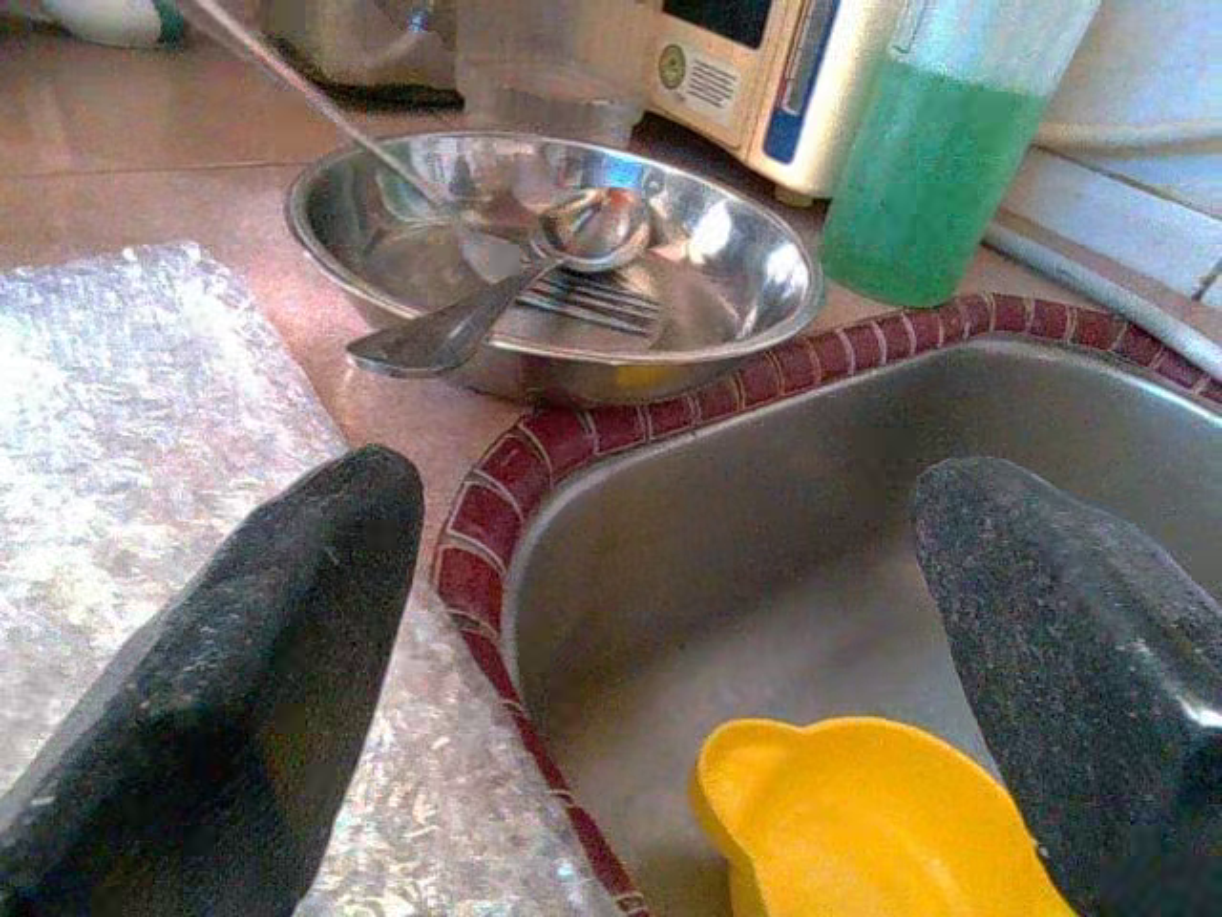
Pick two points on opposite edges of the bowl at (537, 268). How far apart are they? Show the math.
Actual span ≈ 14.4 cm
Endpoints: (292, 231), (815, 312)
Apparent span = √((815 - 292)² + (312 - 231)²) = 529 px
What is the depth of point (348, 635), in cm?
7.4
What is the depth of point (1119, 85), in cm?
37.7
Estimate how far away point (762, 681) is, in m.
0.324
